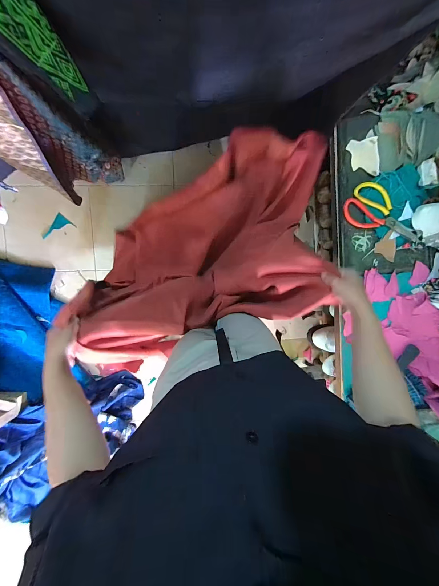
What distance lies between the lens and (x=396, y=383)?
14.65 inches

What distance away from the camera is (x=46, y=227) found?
1.16 meters

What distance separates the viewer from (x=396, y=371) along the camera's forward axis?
0.38 metres

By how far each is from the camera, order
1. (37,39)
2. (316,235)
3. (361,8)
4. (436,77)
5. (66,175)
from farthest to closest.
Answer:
1. (316,235)
2. (66,175)
3. (436,77)
4. (361,8)
5. (37,39)

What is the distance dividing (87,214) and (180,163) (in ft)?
1.69

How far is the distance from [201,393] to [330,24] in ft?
2.30

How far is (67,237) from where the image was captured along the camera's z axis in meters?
1.17

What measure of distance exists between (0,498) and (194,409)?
159.1 centimetres

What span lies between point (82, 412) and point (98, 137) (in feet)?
2.88

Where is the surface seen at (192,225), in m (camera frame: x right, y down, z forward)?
(-0.089, -0.226, 0.807)

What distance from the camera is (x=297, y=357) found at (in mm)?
1321

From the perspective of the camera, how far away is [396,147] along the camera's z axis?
1.921 ft

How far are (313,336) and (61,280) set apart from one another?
118.7 centimetres

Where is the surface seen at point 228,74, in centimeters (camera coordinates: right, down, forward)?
(2.2, -52.4, 58.0)

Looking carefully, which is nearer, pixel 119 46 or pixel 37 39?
pixel 37 39

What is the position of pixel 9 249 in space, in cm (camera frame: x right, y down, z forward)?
(-100.8, -21.0, 115.9)

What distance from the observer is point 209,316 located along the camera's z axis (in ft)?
2.64

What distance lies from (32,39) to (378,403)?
2.409 feet

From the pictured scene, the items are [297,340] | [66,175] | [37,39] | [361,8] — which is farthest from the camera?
[297,340]

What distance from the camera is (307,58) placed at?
0.53 meters

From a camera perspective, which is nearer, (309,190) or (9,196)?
(309,190)

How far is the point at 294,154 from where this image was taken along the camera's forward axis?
66.9 centimetres

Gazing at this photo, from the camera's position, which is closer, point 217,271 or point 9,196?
point 217,271
